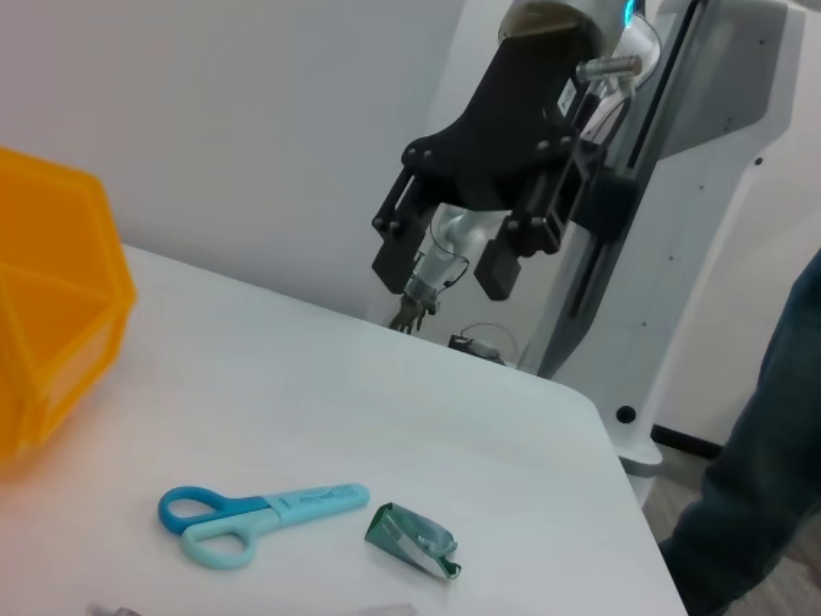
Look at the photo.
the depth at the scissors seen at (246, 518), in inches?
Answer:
That's 16.3 in.
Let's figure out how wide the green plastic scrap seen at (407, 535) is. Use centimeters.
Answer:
Approximately 2.3 cm.
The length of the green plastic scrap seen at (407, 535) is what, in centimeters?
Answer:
I'd say 4.0 cm.
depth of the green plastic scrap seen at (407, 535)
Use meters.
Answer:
The green plastic scrap seen at (407, 535) sits about 0.427 m away.
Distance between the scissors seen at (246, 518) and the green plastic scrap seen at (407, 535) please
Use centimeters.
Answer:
My estimate is 7.8 cm.
